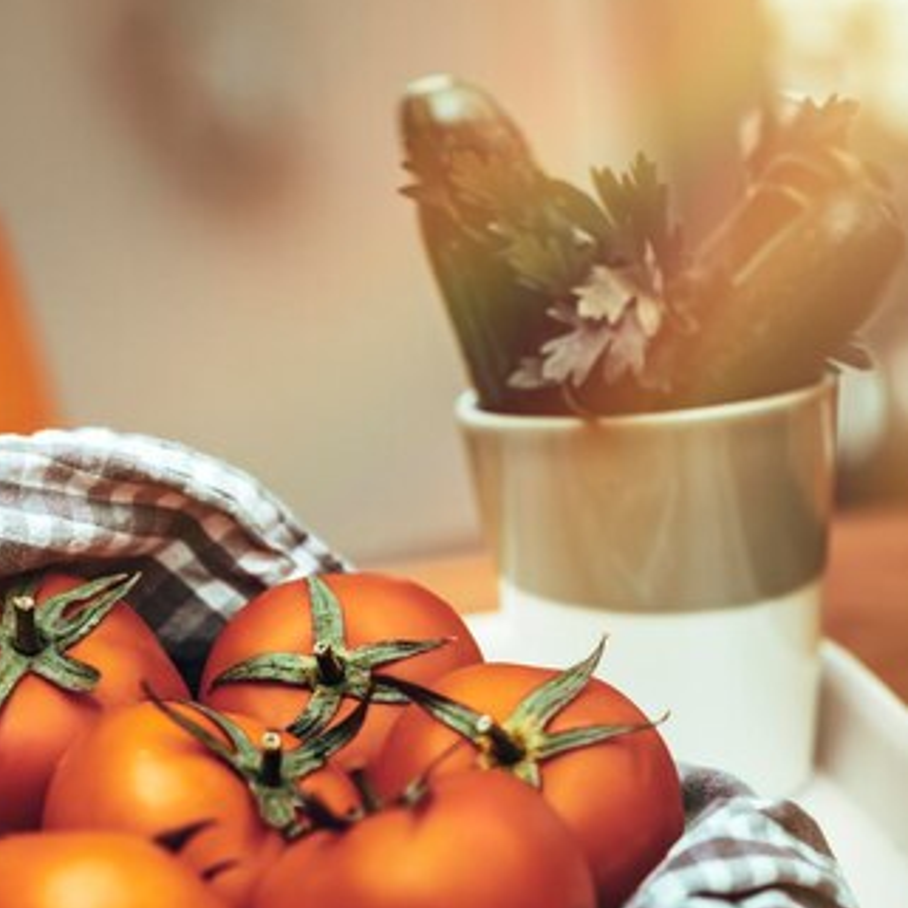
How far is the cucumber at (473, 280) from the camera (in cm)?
61.9
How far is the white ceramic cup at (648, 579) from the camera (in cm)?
62.2
